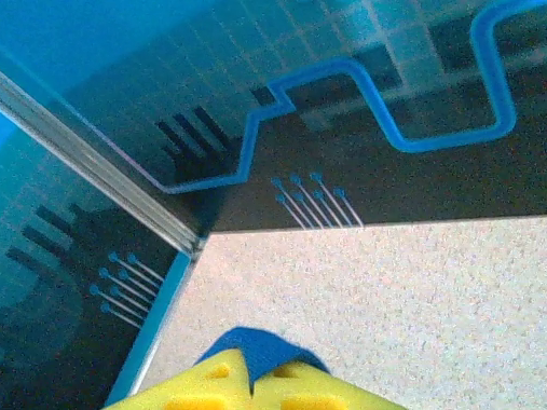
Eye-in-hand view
Verify: the surface at (371, 200) has smaller depth from the camera than the metal frame post at (50, 131).
Answer: yes
Find which of the surface at (372, 119) and the surface at (196, 258) lies farther from the camera.
Answer: surface at (196, 258)
Say the depth of the surface at (281, 373). Measure in cm. Digits only.
Answer: 8.0
Camera distance of the surface at (314, 140)? Measure in cm. Digits only.
Answer: 56.2
What's the spatial distance between the metal frame post at (50, 131) and the surface at (372, 119)? Measure in cm. Digits only.
Answer: 55.9
The surface at (1, 340) vs the surface at (340, 59), which is nearer the lens?
Answer: surface at (340, 59)
Q: distance between the surface at (340, 59) and the surface at (281, 373)? Measure in cm. Digits only.
Answer: 41.6
What's the length of the vector from the surface at (314, 140) to the surface at (371, 200)? Measure in cm. Digits only.
Answer: 13.2
